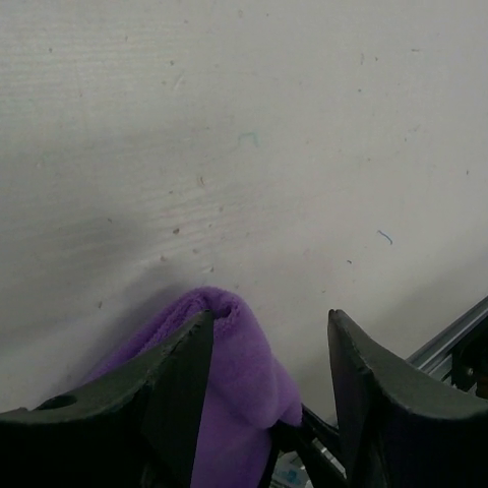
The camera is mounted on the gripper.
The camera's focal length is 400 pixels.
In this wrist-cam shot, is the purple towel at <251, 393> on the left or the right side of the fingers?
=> For the purple towel at <251, 393>, it's left.
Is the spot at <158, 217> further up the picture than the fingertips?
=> Yes.
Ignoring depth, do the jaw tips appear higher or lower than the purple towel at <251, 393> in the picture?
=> The jaw tips are higher in the picture.
